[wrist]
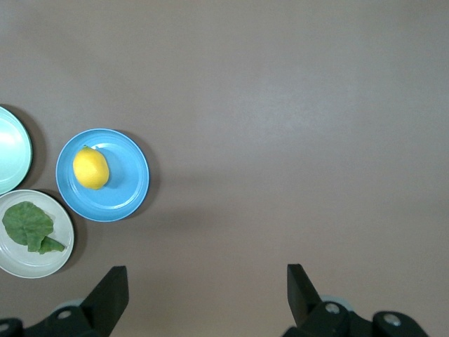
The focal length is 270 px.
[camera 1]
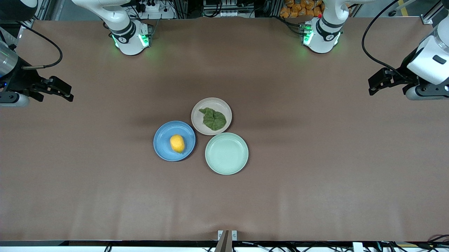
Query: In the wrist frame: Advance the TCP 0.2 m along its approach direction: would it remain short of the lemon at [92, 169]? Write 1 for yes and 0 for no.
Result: 1
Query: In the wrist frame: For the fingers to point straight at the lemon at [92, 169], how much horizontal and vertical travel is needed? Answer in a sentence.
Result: Before approaching the lemon at [92, 169], the arm must first move 0.248 m to the left and 0.017 m up.
